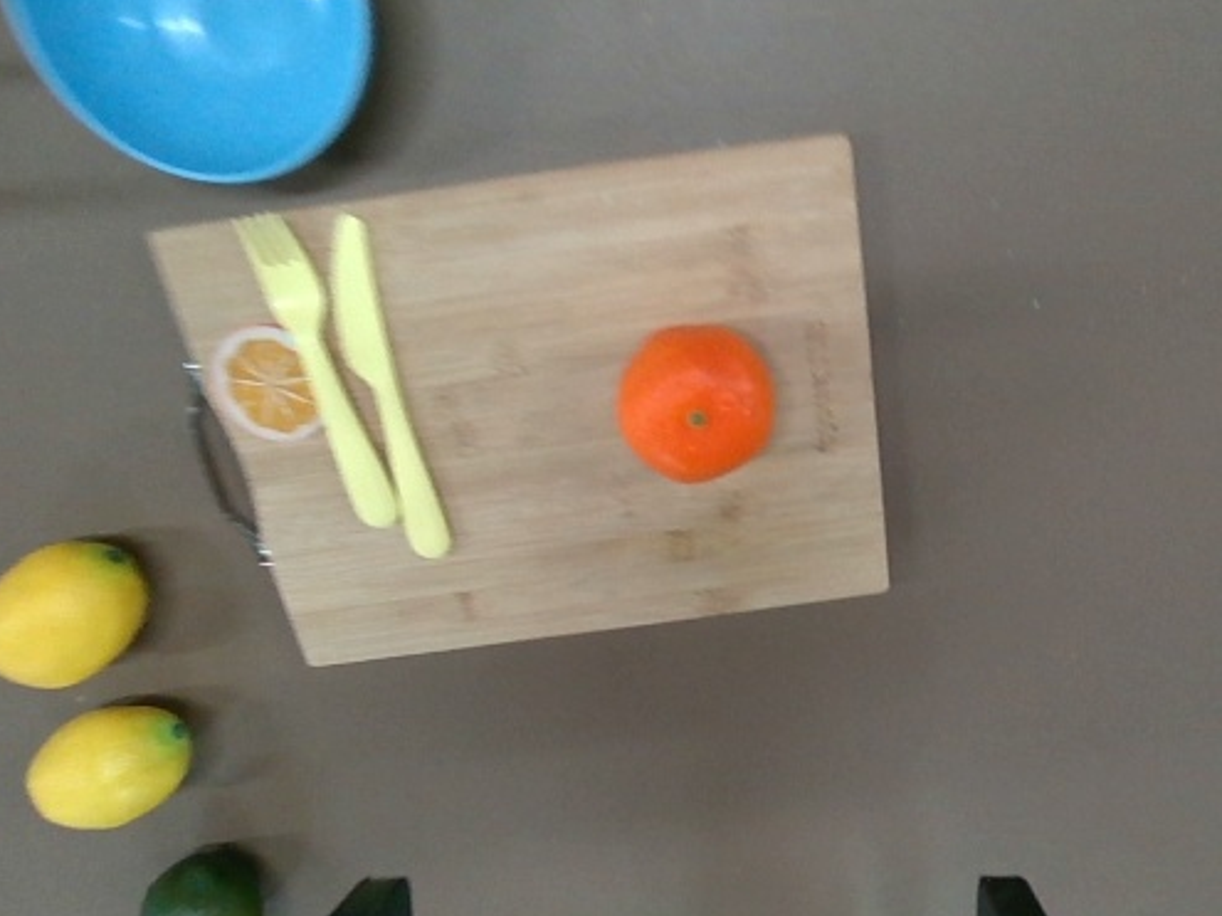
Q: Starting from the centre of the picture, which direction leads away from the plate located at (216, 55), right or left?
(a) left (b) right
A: b
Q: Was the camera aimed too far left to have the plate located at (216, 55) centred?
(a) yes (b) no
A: b
